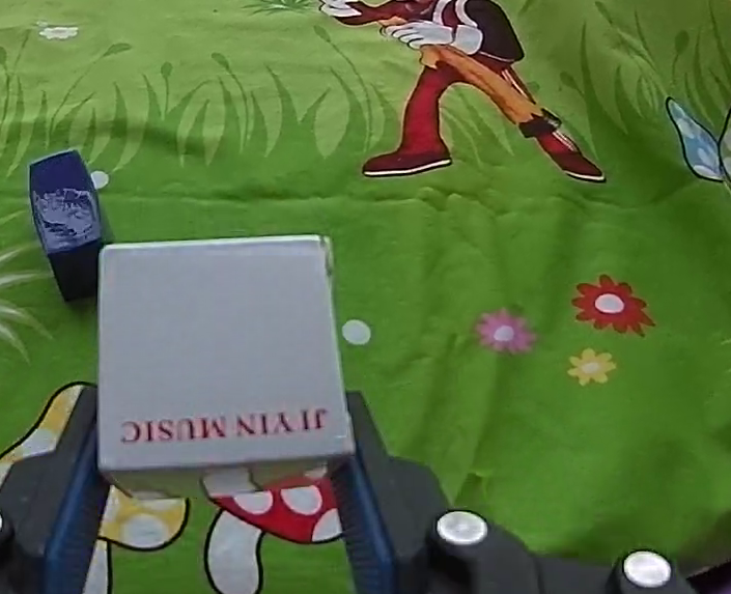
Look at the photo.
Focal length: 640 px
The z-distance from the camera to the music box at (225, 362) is 10.0 centimetres.
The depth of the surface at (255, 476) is 10.3 centimetres.
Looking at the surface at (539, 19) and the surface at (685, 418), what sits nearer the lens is the surface at (685, 418).
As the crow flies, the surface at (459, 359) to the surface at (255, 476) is 12.7 centimetres.
